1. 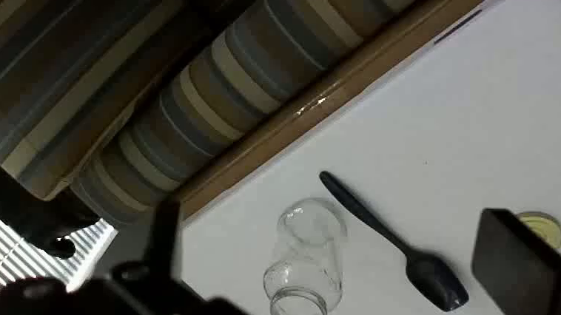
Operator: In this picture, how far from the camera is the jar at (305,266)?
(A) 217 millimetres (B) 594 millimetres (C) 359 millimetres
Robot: (B)
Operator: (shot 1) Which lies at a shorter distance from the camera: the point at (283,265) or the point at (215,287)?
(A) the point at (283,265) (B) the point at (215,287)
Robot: (A)
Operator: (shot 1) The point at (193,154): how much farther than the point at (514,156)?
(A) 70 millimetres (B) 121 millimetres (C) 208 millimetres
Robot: (B)
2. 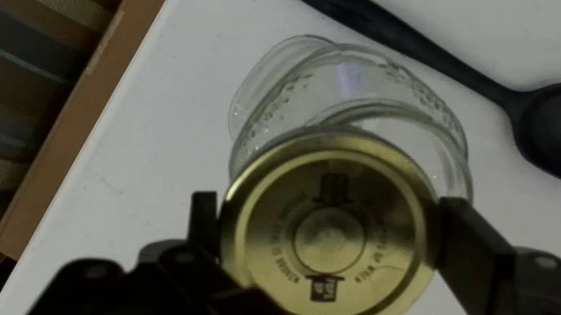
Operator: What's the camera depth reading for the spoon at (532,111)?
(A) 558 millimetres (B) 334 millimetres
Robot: (B)
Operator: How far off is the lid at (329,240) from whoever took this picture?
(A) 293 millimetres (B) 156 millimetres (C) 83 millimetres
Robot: (B)
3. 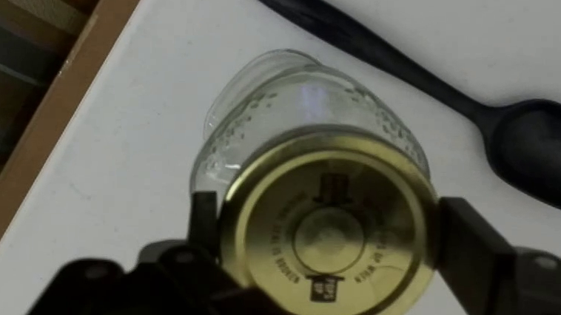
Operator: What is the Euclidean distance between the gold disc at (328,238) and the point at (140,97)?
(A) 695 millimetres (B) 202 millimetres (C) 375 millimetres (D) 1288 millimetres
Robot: (B)
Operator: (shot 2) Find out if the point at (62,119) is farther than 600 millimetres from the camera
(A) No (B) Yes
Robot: (A)
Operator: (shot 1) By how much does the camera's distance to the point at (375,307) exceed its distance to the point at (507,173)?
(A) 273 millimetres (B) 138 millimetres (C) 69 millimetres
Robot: (B)
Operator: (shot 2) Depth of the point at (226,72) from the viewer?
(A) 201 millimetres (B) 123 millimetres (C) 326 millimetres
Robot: (C)
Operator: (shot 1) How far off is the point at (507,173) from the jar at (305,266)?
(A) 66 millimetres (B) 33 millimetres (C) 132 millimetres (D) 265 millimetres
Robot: (D)
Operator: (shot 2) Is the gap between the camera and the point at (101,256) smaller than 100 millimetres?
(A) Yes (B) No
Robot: (B)
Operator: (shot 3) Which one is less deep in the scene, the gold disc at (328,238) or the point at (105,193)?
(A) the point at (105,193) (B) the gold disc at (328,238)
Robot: (B)
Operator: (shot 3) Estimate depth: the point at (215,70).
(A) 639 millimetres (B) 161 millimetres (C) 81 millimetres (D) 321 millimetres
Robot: (D)
